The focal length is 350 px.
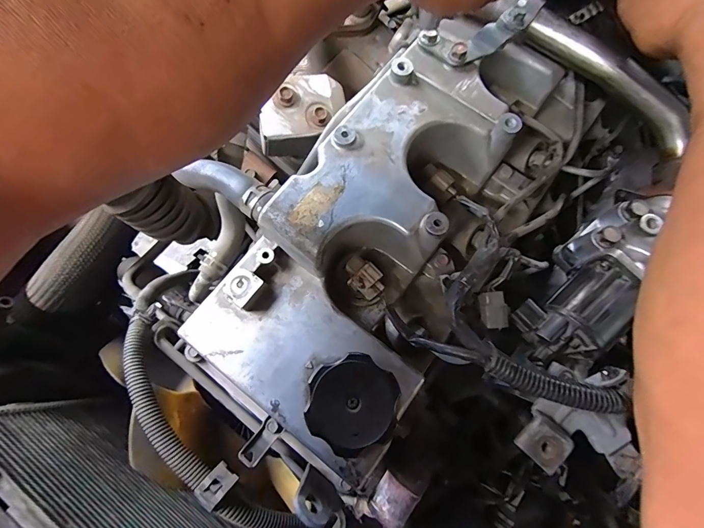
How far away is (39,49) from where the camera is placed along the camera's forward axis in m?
0.109

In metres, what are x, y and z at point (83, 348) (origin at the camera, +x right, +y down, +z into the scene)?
(-0.420, 0.132, 0.550)

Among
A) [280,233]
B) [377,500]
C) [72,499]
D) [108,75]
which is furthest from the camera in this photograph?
[72,499]

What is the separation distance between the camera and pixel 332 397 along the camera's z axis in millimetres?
251

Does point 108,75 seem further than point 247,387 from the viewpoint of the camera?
No

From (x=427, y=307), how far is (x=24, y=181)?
278mm

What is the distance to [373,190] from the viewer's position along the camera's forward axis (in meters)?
0.268

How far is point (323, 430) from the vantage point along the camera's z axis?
240mm

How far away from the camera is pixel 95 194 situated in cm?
15.0

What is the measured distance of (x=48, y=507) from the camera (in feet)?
1.148

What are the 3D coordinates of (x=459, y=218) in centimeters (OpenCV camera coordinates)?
(9.9, -4.2, 32.3)

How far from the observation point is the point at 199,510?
1.688ft

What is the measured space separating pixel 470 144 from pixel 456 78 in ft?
0.186

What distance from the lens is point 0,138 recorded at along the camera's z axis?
4.48 inches

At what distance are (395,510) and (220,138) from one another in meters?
0.323

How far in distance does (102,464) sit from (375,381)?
1.430 feet

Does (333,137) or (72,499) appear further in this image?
(72,499)

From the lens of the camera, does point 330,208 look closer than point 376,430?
No

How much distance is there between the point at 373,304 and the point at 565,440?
0.169 meters

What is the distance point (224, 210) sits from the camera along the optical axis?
363mm

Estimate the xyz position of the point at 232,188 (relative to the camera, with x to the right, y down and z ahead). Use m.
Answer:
(-0.092, -0.059, 0.272)

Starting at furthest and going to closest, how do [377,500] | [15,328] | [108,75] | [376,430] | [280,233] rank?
[15,328] → [377,500] → [280,233] → [376,430] → [108,75]
